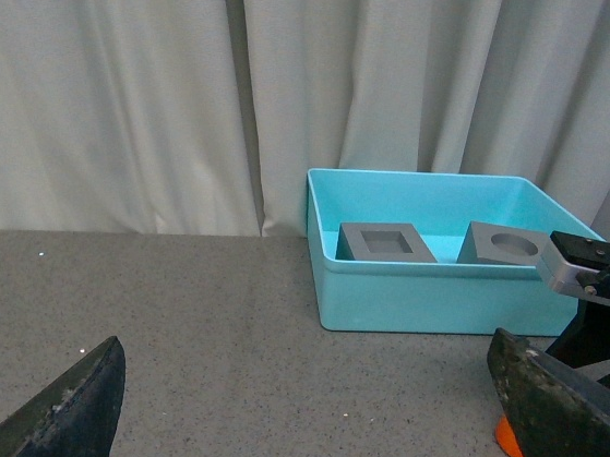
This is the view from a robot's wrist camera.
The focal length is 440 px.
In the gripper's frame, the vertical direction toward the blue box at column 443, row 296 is down.
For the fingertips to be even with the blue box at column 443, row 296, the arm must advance 29.5 cm.
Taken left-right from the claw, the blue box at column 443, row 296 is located 18.0 cm to the right.
